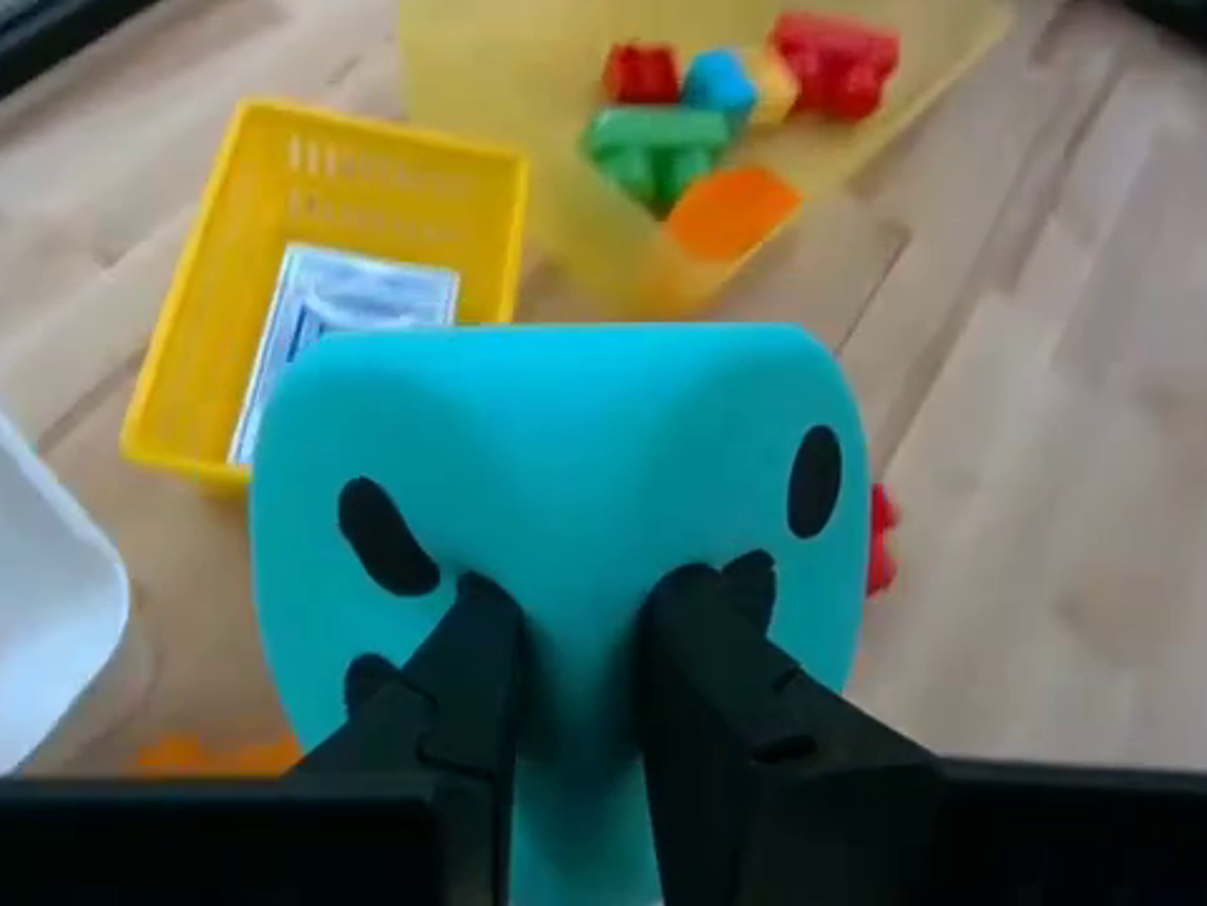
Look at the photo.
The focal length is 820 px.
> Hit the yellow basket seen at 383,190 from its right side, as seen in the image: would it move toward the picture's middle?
no
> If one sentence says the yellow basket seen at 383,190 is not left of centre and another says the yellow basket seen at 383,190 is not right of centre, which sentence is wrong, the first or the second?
the first
